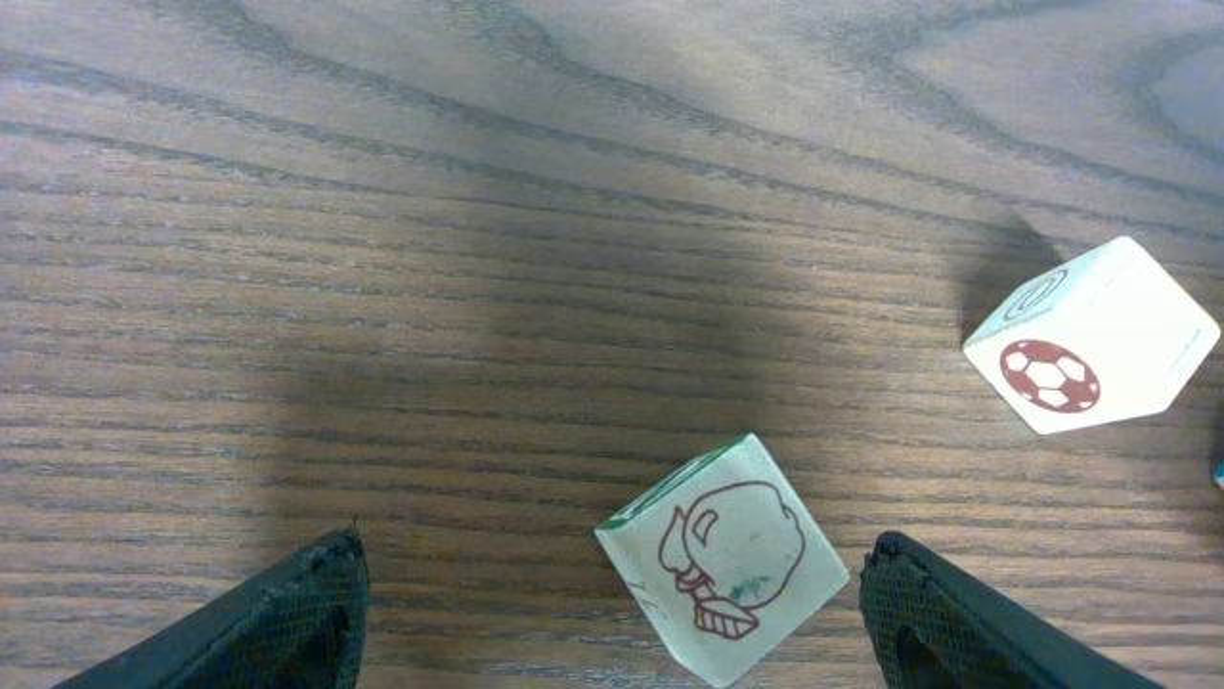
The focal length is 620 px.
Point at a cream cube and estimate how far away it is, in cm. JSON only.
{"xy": [716, 544], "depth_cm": 10.4}
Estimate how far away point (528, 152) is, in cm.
15.2
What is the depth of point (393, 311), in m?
0.135
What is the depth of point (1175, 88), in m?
0.202
